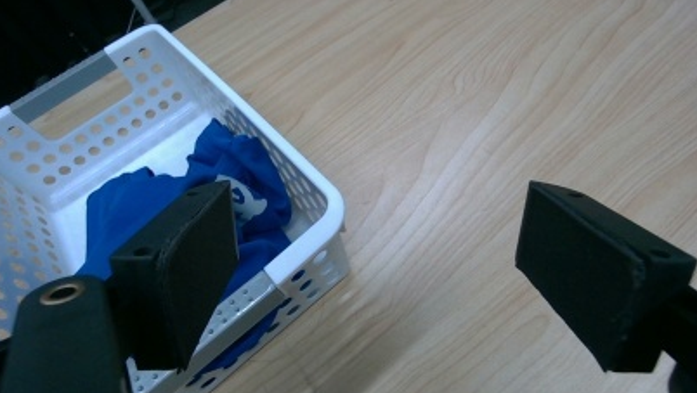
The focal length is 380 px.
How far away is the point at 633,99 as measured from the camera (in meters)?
0.255

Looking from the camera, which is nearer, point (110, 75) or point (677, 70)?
point (677, 70)

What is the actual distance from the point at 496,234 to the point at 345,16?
0.916ft

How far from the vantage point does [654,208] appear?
21.2 cm

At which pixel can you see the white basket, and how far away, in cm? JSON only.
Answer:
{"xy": [314, 179], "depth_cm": 17.5}

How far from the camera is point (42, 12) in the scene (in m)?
1.640

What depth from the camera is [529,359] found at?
7.21 inches

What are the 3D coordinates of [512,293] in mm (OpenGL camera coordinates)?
(88, -52, -202)

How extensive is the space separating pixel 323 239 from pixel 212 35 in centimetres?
36.0

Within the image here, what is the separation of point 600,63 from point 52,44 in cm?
222.0

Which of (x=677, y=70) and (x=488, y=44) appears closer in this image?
(x=677, y=70)

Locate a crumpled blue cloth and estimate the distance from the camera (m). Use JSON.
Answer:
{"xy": [130, 205], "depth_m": 0.231}

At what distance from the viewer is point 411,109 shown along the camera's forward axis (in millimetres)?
292

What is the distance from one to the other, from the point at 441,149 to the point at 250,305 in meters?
0.174

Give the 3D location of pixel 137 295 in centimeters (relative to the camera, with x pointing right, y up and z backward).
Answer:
(-3.8, -1.8, -6.6)

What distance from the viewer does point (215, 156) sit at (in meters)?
0.269

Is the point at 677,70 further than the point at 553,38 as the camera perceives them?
No

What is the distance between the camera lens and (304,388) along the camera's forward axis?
196 millimetres

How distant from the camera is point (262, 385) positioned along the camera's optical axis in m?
0.201
